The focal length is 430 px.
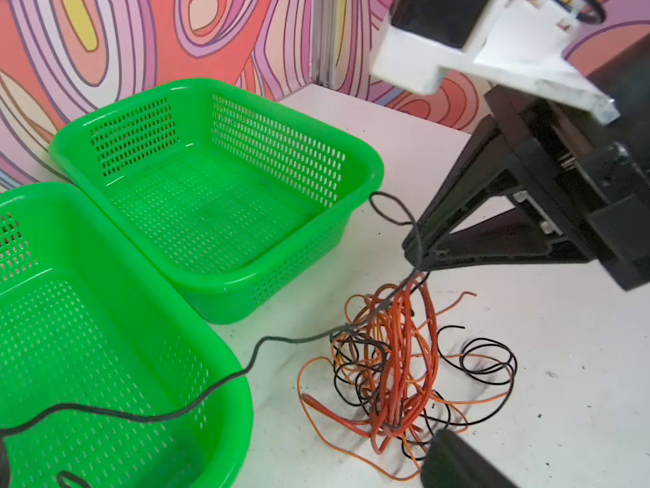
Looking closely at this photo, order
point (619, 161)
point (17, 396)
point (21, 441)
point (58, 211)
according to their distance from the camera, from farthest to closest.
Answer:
1. point (58, 211)
2. point (17, 396)
3. point (21, 441)
4. point (619, 161)

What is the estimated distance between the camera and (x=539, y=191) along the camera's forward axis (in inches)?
8.43

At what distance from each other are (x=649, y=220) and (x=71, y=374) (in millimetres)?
405

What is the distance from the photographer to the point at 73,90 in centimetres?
49.6

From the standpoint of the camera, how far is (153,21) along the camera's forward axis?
0.552 m

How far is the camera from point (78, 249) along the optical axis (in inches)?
16.32

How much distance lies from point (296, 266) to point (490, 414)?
193 millimetres

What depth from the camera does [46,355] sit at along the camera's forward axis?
1.207ft

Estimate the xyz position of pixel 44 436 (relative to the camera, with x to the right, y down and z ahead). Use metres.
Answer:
(-0.233, 0.152, 0.318)

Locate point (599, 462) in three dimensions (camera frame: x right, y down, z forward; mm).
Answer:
(186, 144, 376)

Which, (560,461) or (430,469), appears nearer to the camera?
(430,469)

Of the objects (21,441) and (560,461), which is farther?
(560,461)

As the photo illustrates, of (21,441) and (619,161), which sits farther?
(21,441)

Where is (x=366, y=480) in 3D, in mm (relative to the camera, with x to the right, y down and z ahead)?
(25, 161, 341)

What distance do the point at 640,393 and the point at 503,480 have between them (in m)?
0.397

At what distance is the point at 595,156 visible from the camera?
17.8 cm

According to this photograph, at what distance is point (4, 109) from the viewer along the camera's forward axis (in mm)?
436

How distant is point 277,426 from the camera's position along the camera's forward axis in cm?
35.9

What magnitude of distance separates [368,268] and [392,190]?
0.470ft

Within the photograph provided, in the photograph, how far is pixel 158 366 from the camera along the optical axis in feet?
1.159

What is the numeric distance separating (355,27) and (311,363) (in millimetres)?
622

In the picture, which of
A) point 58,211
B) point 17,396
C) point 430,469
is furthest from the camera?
point 58,211

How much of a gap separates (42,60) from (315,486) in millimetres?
522
